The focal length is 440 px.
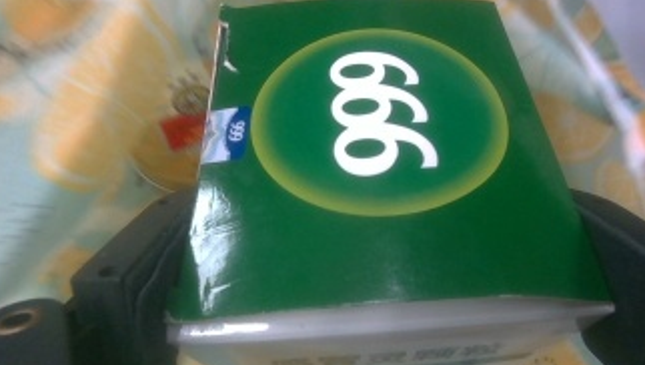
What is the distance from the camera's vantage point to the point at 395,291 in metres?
0.062

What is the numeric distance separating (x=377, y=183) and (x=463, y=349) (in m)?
0.034

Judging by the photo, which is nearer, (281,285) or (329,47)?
(281,285)

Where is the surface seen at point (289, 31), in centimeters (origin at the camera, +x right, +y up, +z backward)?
(-0.7, 3.3, -9.4)

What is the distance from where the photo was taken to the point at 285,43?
92mm

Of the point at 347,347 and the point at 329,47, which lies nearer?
the point at 347,347

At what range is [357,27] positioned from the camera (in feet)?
0.307

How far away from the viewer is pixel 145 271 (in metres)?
0.064

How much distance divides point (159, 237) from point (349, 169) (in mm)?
33

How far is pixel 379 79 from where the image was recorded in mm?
84

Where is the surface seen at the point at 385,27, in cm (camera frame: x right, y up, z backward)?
(1.4, 3.3, -9.3)

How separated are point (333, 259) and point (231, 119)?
3.4 centimetres

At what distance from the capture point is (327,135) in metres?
0.078

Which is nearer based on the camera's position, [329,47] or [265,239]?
[265,239]

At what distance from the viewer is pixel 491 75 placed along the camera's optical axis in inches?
3.36

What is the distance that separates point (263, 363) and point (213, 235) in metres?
0.025

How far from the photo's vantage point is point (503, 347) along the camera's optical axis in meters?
0.077

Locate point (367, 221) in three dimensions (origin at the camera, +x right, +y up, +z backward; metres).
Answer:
(0.007, -0.006, -0.068)

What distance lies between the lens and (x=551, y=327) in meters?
0.067
